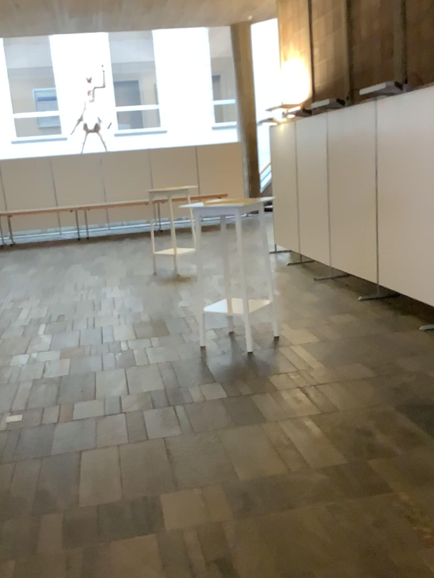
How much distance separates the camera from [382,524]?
2.52 metres

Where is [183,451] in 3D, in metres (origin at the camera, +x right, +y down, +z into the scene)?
(-0.18, 0.87, 3.30)

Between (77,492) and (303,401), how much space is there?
4.99 feet

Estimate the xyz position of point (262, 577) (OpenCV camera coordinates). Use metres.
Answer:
(0.17, 1.06, 2.26)

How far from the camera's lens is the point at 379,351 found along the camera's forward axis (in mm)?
4601

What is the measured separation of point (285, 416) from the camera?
3649mm

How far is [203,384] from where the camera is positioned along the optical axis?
4288mm

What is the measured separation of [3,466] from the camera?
3.29m

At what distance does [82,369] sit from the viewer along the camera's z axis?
474cm

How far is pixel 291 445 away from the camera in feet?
10.7

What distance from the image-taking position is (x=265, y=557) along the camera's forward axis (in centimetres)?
237

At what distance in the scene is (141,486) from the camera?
9.72ft

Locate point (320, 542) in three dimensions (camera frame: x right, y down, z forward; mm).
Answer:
(408, 998, 2437)
